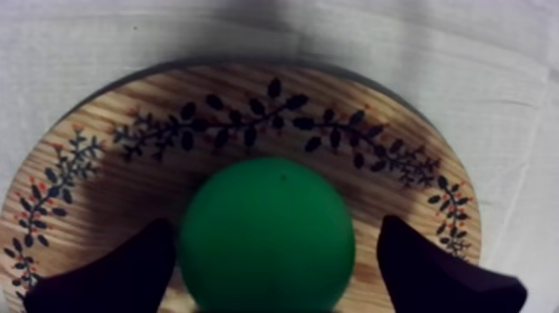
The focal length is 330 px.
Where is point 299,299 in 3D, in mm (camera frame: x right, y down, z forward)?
(3, 43, 93)

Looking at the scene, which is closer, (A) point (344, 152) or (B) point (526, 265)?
(A) point (344, 152)

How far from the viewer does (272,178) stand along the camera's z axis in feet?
0.326

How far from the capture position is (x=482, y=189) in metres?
0.163

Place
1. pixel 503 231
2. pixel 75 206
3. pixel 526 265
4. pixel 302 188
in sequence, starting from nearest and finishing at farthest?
pixel 302 188, pixel 75 206, pixel 503 231, pixel 526 265

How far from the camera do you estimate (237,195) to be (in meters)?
0.095

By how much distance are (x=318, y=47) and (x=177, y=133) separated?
6.4 cm

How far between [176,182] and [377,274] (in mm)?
117

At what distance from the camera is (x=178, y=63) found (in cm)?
11.3

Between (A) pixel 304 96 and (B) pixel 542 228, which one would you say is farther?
(B) pixel 542 228

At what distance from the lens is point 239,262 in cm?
9.0

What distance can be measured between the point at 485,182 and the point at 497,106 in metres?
0.045

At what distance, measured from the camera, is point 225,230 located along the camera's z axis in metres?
0.092

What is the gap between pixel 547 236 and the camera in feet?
0.647

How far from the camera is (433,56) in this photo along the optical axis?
0.131 metres

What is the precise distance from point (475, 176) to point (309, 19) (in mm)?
122

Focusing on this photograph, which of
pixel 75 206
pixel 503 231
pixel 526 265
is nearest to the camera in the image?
pixel 75 206

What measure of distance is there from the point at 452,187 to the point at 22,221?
214 mm

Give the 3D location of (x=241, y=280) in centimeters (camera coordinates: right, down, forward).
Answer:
(-1.4, 3.7, 9.1)

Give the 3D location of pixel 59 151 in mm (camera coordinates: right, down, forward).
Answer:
(-94, -2, 109)

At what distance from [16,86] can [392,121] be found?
164 mm

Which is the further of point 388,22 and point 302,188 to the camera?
point 388,22

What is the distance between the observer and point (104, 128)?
11.0 centimetres
